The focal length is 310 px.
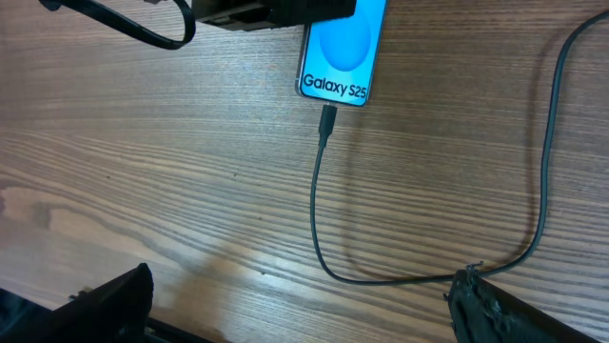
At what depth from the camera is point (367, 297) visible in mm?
294

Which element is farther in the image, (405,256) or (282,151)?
(282,151)

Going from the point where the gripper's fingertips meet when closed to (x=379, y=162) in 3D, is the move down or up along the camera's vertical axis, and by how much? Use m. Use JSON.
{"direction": "up", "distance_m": 0.042}

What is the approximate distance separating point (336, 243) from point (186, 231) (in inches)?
7.33

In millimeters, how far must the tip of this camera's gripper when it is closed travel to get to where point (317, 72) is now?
182

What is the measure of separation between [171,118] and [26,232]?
371 millimetres

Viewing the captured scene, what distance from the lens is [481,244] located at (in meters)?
0.251

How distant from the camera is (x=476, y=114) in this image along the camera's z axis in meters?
0.241

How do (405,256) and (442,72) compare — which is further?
(405,256)

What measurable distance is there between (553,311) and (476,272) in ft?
0.193

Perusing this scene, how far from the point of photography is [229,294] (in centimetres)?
35.8

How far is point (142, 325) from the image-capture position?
3.54 inches

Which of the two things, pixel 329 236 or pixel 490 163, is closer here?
pixel 490 163

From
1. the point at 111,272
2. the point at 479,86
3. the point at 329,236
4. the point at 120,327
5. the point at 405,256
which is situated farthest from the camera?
the point at 111,272

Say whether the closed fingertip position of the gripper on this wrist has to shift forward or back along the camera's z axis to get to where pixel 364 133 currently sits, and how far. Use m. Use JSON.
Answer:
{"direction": "forward", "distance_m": 0.181}

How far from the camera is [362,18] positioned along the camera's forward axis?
0.795 ft

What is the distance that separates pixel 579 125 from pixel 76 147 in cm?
55.2

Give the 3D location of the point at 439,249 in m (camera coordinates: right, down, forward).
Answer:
(0.118, 0.067, 0.264)

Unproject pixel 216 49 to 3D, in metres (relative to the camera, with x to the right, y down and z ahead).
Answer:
(-0.089, -0.127, 0.322)

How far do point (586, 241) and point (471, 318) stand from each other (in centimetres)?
21.6

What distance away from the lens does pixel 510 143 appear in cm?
23.5

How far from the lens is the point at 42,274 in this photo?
1.643 feet

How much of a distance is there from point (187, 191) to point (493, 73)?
0.322m

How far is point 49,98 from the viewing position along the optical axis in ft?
1.432

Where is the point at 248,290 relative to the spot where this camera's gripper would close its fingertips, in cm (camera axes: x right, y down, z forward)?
(-5.9, 9.9, 25.1)

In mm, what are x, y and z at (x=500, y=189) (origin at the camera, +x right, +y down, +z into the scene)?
(156, 14, 241)

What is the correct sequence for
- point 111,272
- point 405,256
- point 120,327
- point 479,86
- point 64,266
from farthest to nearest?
1. point 64,266
2. point 111,272
3. point 405,256
4. point 479,86
5. point 120,327
